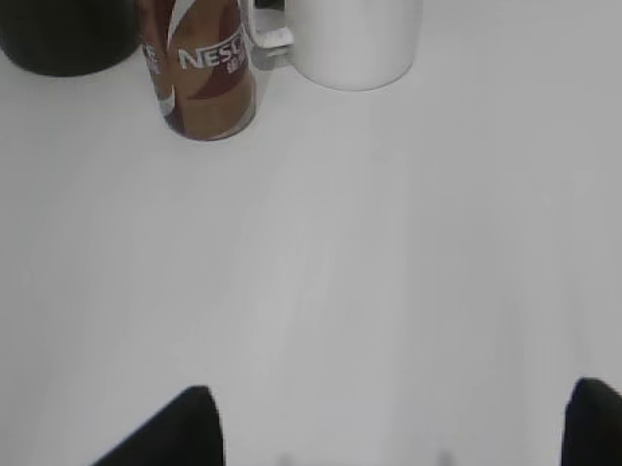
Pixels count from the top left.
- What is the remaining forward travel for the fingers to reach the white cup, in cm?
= 32.5
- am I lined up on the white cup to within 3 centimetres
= No
